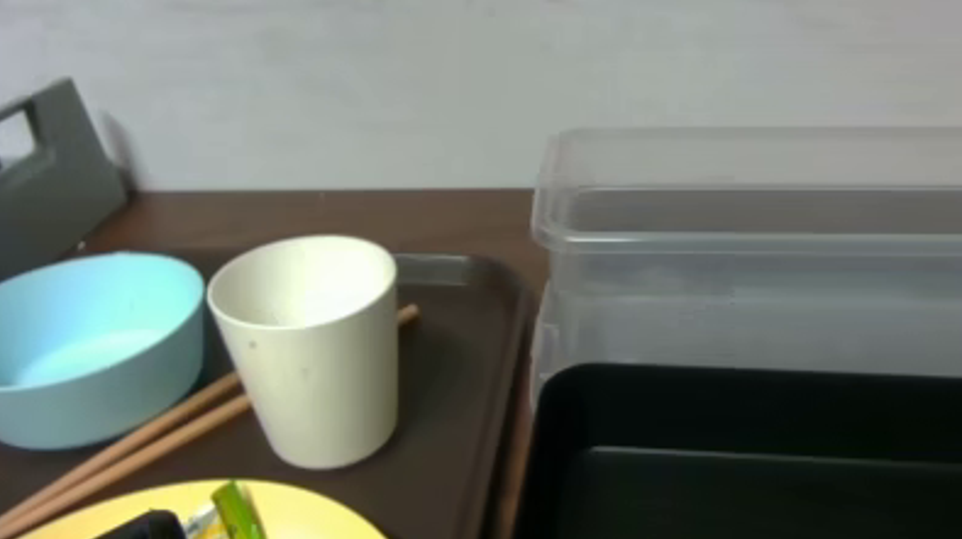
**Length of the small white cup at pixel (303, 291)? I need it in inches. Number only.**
3.9

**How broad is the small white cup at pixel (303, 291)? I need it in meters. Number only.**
0.064

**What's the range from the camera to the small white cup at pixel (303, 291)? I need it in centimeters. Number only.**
35.6

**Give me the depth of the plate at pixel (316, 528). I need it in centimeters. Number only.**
30.9

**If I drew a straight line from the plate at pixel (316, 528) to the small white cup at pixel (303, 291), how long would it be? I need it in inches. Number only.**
4.2

